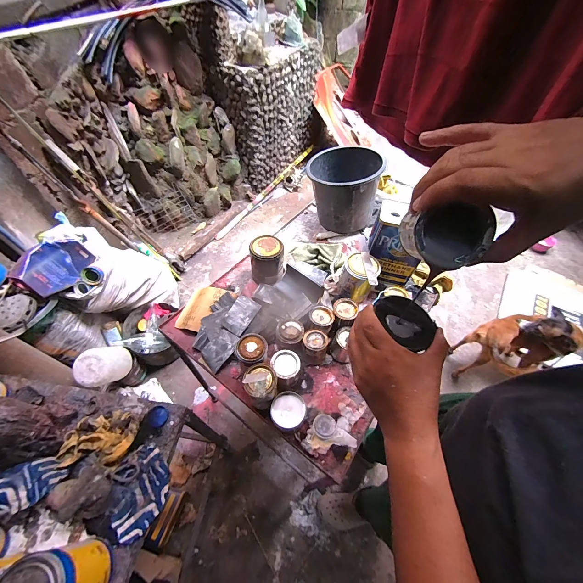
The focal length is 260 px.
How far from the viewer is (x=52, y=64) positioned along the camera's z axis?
127.1 cm

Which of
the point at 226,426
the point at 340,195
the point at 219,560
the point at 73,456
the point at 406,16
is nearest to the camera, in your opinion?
the point at 406,16

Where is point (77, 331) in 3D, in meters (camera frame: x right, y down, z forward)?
(-0.945, 0.178, 1.172)

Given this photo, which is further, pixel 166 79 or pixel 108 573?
pixel 166 79

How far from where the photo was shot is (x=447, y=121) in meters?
0.334

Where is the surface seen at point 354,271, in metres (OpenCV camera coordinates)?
(0.185, -0.060, 0.775)

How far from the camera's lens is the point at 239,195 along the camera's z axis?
89.00 inches

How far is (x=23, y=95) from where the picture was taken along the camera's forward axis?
1.179 meters

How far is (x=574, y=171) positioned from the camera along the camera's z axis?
0.592 feet

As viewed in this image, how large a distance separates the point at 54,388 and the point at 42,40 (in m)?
1.601

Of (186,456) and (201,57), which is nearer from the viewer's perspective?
(186,456)

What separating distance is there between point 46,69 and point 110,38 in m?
0.457

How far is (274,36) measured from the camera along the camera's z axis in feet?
6.376

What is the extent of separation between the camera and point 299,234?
1052 mm

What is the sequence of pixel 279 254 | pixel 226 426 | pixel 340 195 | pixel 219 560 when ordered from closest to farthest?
pixel 279 254 → pixel 340 195 → pixel 219 560 → pixel 226 426

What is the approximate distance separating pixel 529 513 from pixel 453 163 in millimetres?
307

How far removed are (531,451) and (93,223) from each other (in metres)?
1.977

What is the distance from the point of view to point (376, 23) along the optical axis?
0.422 m

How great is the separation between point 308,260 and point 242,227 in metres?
1.315

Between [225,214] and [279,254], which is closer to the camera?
[279,254]

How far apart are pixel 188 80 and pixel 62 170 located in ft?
3.289

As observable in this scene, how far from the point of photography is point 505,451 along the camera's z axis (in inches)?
10.60

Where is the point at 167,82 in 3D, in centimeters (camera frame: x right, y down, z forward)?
(-79.4, -133.7, 169.4)
